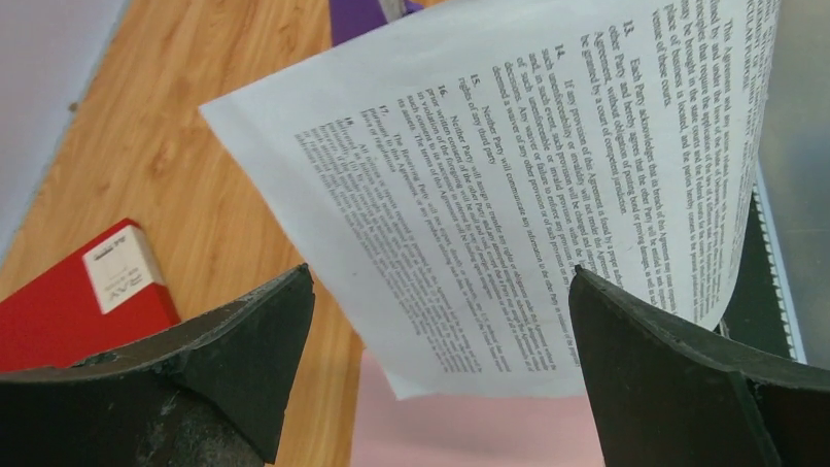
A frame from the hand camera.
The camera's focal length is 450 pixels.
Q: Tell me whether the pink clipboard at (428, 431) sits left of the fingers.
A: yes
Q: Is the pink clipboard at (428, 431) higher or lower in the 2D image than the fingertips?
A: lower
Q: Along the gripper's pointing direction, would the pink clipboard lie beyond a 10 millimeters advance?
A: yes
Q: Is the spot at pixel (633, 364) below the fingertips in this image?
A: yes
